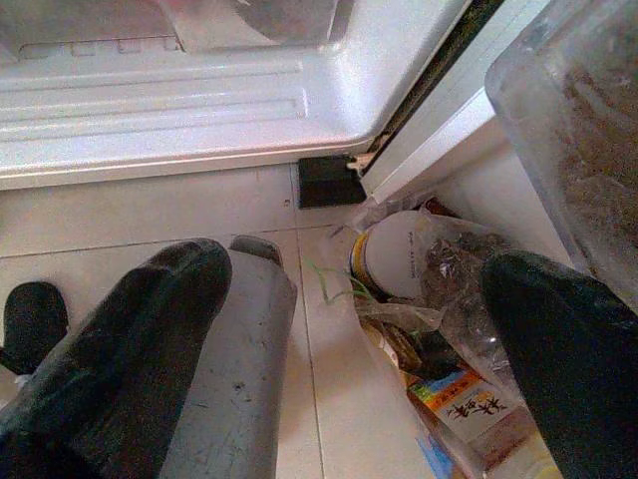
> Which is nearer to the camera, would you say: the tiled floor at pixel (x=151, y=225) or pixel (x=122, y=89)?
That would be pixel (x=122, y=89).
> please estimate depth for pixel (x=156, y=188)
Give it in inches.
It's 22 in away.
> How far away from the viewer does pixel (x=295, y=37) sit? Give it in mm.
Close to 466 mm.
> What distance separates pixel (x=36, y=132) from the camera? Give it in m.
Close to 0.46 m.
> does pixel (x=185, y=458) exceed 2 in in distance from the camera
yes
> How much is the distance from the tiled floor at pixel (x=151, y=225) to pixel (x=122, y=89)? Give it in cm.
My estimate is 19 cm.
